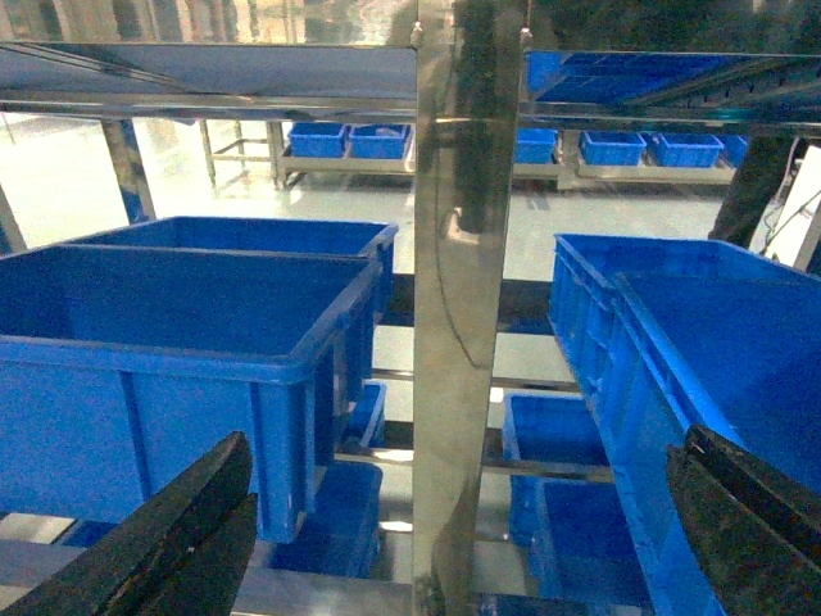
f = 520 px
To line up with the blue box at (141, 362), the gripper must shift left.
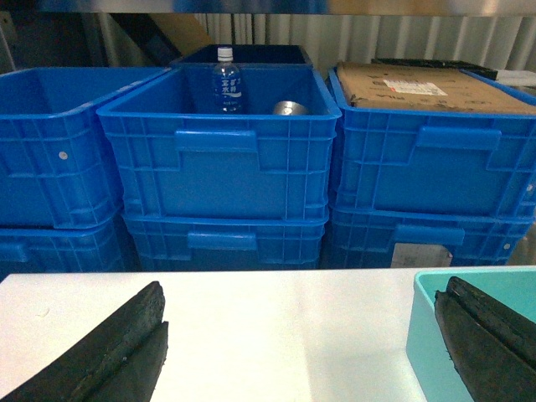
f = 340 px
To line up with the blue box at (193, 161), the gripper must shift left.
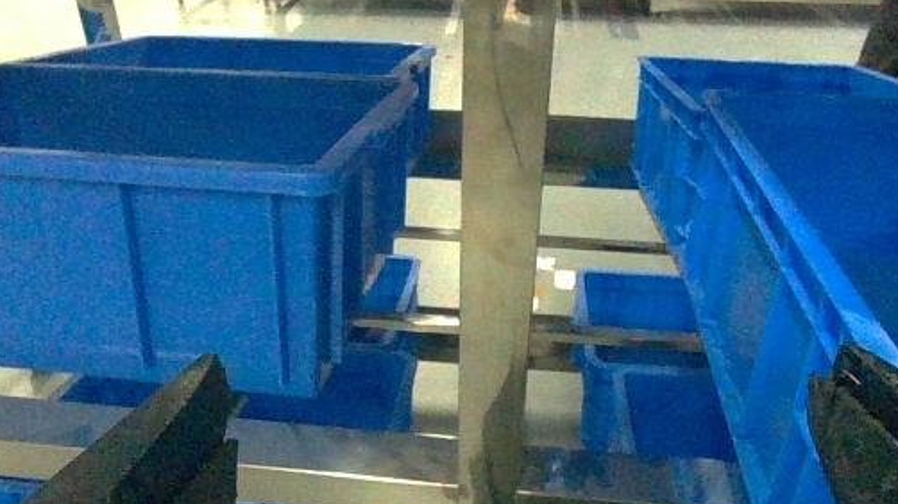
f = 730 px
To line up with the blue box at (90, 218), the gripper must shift left.
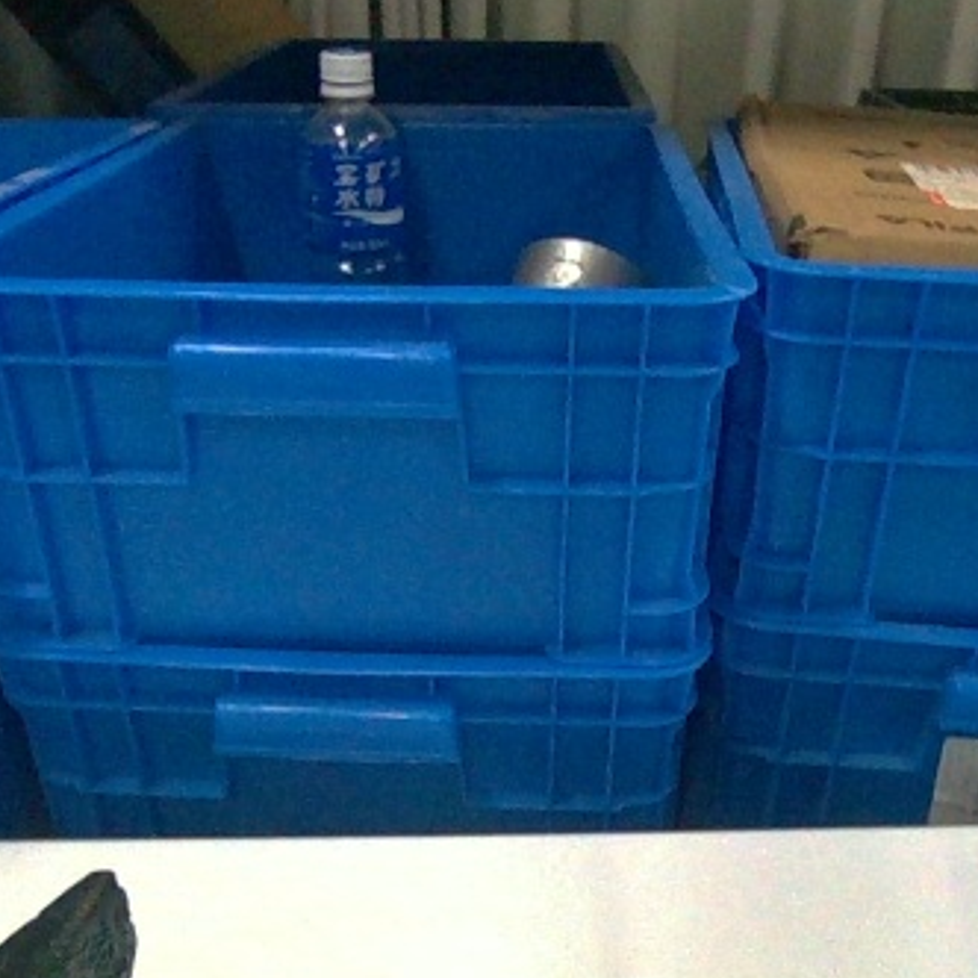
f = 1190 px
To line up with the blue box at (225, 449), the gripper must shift left.
